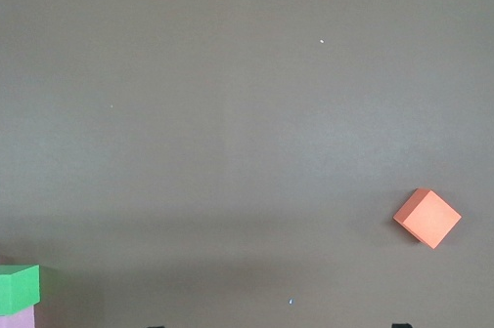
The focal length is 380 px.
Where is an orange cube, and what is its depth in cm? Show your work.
Pixel: (425, 214)
Endpoints: (408, 200), (447, 234)
Span in pixels = sqrt((447 - 408)^2 + (234 - 200)^2) = 52 px
True span ≈ 7.4 cm
Depth = focal length * true span / span in pixels = 380 * 7.4 / 52 = 54.1 cm
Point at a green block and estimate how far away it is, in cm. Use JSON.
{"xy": [14, 284], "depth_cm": 53.9}
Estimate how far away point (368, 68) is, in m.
0.577
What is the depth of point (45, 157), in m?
0.582
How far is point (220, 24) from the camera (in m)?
0.573
